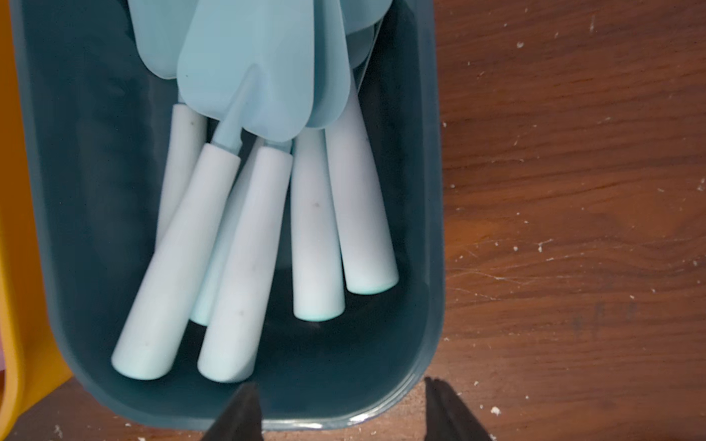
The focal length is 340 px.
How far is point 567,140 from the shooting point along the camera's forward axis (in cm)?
19.8

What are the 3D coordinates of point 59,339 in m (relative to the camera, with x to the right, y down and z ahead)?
(-0.128, 0.048, 0.137)

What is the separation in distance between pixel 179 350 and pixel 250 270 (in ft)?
0.21

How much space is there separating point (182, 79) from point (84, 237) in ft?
0.28

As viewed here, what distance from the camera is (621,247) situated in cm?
20.0

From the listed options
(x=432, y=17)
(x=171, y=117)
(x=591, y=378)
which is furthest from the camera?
(x=591, y=378)

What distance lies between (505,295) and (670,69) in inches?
5.64

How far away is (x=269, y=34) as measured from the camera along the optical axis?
14.3 cm

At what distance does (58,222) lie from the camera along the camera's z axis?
0.441 feet

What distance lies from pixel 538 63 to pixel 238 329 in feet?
0.68

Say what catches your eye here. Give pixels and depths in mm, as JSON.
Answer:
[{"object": "teal box", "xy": [69, 169], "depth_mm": 139}]

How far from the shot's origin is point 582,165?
0.652ft

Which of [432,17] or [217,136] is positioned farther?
[217,136]

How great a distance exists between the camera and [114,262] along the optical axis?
6.44 inches

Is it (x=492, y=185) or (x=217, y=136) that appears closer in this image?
(x=217, y=136)

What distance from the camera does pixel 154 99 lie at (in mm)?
188

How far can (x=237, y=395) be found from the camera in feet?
0.29

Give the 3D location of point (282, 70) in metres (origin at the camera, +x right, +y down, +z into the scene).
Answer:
(-0.032, -0.062, 0.145)
